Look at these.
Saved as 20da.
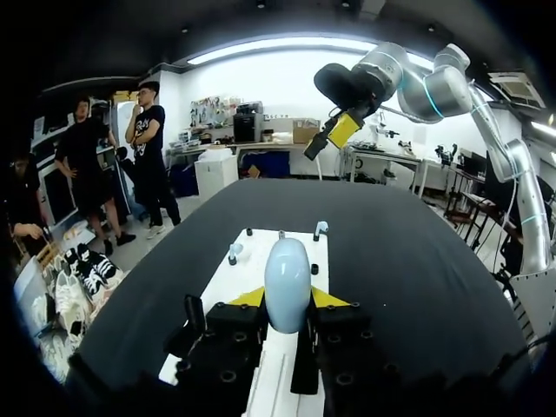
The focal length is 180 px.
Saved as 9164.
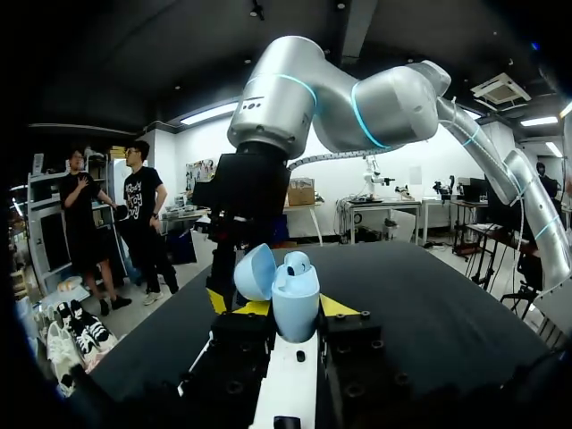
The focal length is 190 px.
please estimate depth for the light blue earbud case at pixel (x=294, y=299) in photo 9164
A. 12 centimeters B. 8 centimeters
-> B.
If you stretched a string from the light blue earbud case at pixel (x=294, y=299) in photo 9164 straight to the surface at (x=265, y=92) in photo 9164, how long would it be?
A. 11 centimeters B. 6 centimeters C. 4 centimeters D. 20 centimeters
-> D.
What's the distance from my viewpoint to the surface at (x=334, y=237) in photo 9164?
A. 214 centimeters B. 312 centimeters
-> B.
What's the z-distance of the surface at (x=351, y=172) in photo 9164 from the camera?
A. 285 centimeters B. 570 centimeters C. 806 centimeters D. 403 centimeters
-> A.
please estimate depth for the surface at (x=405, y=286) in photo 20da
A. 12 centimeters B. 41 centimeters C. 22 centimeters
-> C.
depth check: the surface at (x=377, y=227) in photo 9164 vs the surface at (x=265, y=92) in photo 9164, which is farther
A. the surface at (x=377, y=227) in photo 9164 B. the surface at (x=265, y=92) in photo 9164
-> A.
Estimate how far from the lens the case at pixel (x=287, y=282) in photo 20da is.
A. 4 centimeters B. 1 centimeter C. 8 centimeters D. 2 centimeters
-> C.
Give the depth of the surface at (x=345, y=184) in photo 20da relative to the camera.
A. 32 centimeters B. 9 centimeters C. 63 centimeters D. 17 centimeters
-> C.
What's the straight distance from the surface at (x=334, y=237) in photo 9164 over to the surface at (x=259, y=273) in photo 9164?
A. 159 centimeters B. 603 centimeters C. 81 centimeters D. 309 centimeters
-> D.
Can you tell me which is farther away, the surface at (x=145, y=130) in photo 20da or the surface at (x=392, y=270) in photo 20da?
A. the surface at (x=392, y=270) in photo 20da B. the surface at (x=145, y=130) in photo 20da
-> B.
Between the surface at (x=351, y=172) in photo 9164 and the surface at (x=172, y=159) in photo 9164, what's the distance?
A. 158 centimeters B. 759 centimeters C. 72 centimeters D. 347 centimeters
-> D.
